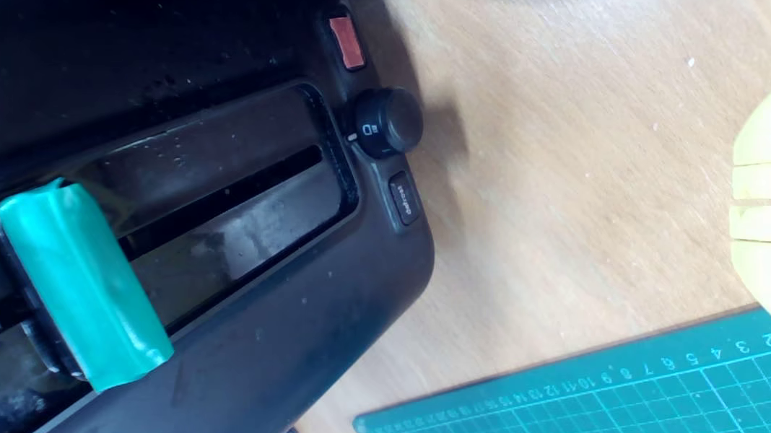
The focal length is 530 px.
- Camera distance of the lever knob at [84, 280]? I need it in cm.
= 14.3
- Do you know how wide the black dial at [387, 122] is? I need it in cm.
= 3.6
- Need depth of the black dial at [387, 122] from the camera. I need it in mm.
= 261
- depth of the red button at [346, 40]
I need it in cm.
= 27.7
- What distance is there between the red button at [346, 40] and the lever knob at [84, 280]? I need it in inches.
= 7.0
